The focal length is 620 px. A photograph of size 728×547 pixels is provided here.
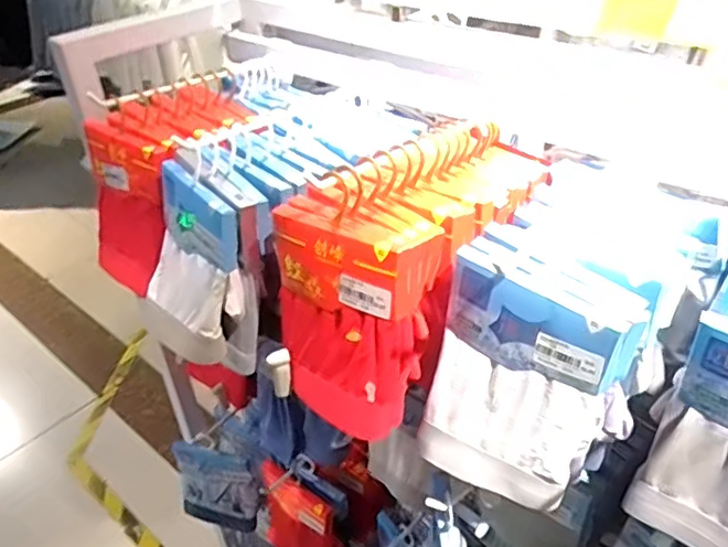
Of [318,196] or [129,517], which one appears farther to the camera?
[129,517]

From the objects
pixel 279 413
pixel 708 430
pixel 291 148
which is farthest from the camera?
pixel 279 413

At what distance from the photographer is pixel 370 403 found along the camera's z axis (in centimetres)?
48.8

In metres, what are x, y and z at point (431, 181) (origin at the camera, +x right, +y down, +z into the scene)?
(0.059, -0.081, 0.541)

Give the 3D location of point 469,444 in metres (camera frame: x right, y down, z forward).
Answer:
(0.083, 0.136, 0.489)

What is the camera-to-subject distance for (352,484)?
3.177 feet

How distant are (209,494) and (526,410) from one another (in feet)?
2.51

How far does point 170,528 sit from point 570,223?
1.75m

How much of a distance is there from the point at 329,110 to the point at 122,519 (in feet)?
5.95

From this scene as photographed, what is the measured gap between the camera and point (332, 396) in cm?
51.6

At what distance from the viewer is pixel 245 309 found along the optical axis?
0.59m

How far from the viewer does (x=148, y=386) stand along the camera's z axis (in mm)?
2623

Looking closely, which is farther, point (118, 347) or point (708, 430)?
point (118, 347)

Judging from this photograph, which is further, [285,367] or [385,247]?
[285,367]

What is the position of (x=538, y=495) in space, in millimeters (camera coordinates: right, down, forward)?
(132, 167, 465)

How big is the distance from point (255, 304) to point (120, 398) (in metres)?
2.25

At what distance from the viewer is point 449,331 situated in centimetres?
47.9

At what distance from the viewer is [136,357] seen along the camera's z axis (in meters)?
2.69

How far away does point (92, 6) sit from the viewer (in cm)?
220.7

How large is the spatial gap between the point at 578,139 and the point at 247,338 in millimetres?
582

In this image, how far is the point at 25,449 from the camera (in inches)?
93.98

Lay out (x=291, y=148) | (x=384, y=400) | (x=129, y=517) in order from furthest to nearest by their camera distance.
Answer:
1. (x=129, y=517)
2. (x=291, y=148)
3. (x=384, y=400)

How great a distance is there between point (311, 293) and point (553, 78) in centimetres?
69.3
